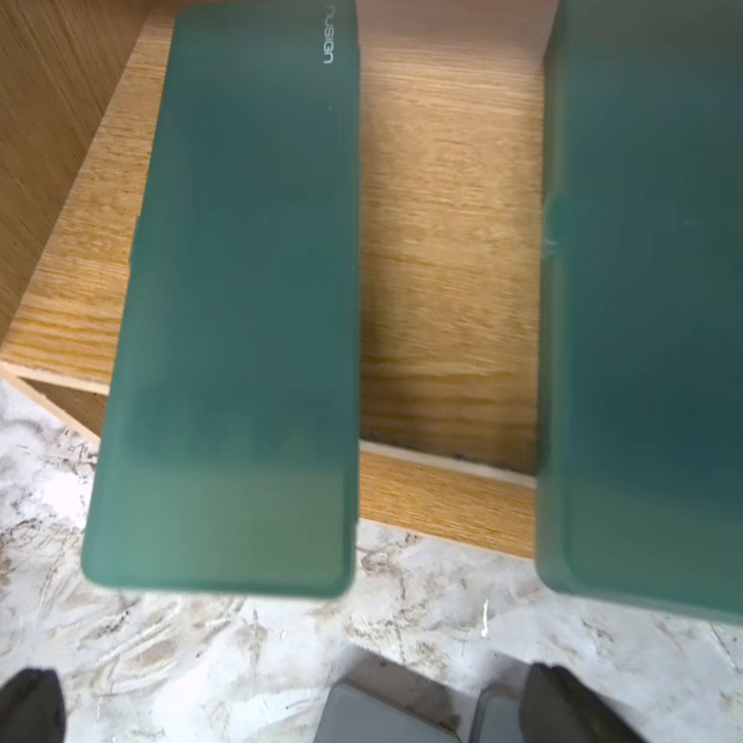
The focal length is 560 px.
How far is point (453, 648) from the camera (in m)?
0.30
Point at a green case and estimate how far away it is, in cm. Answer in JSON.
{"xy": [227, 462], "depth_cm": 14.4}
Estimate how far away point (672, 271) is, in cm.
15.0
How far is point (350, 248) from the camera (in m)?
0.16
